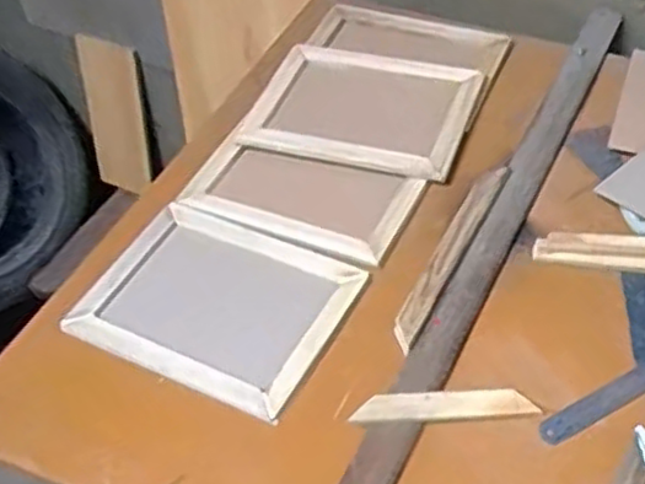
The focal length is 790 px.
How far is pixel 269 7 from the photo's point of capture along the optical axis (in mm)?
1432

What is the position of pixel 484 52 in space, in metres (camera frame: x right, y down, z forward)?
(0.239, -0.279, 1.137)

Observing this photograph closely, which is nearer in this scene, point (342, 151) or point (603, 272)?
point (603, 272)

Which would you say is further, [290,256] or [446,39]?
[446,39]

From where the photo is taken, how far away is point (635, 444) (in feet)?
2.40

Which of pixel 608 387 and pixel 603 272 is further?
pixel 603 272

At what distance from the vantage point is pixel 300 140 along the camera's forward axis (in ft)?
3.59

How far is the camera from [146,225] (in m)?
1.04

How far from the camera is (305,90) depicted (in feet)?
3.80

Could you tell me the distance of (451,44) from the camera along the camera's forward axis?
117.1 centimetres

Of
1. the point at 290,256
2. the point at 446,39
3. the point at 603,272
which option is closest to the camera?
the point at 603,272

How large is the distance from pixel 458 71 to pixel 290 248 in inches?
14.44

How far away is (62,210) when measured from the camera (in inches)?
83.89

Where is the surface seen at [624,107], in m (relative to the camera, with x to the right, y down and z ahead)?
(0.415, -0.187, 1.031)

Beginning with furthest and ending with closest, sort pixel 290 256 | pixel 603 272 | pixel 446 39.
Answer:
pixel 446 39, pixel 290 256, pixel 603 272

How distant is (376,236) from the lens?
38.55 inches

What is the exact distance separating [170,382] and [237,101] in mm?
463

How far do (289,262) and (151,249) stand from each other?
0.17m

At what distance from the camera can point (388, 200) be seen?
1003 mm

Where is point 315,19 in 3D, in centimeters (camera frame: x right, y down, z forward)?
(-0.5, -35.0, 126.8)

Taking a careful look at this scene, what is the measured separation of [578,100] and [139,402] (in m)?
0.68

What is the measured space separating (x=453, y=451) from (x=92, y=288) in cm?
47.9

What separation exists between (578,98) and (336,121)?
1.105 feet
